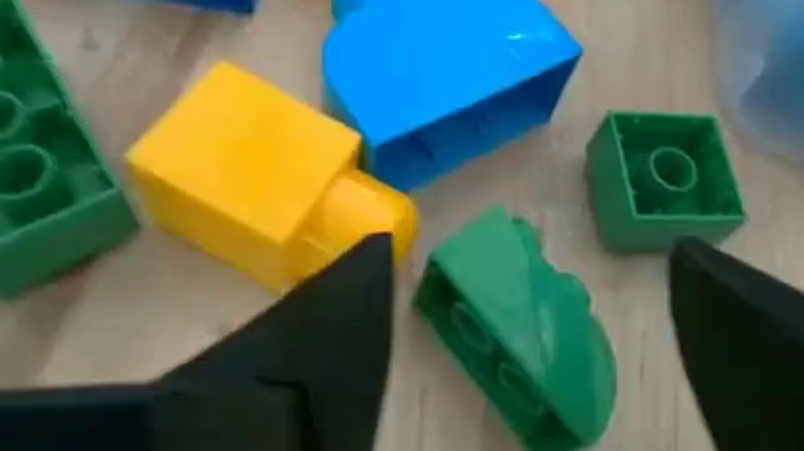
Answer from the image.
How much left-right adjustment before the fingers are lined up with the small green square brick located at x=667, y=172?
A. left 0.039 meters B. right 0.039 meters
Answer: B
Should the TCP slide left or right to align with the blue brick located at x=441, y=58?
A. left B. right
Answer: A
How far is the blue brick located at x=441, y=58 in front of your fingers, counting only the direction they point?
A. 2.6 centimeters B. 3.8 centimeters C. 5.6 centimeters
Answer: C
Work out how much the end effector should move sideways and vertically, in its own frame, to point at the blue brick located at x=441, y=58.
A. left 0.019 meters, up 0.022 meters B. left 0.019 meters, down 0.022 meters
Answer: A
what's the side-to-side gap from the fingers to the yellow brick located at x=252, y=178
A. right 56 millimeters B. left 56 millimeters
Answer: B
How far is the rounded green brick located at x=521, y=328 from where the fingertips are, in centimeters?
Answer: 2.2 centimeters
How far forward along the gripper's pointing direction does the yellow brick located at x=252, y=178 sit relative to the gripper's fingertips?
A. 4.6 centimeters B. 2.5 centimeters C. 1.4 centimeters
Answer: B
